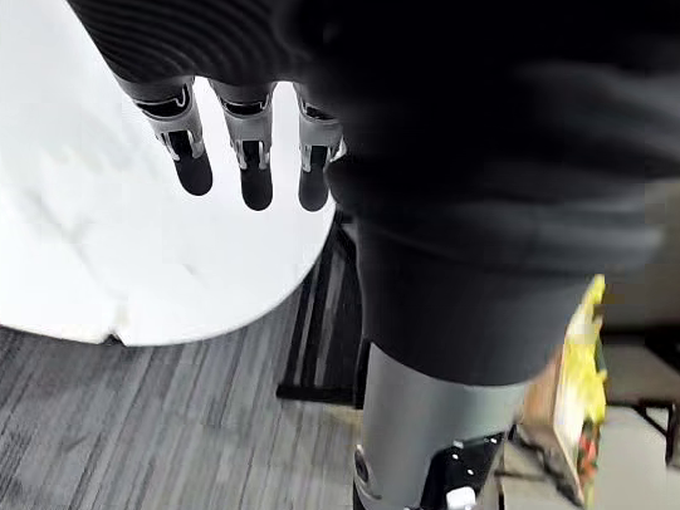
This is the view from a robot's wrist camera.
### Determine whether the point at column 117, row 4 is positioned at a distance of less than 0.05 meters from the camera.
no

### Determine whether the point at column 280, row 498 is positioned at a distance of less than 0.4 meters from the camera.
no

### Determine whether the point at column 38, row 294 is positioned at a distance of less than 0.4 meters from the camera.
yes

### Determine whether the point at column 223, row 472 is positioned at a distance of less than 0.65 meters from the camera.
no

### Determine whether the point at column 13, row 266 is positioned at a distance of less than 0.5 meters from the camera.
yes

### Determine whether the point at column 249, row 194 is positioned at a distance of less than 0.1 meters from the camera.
no

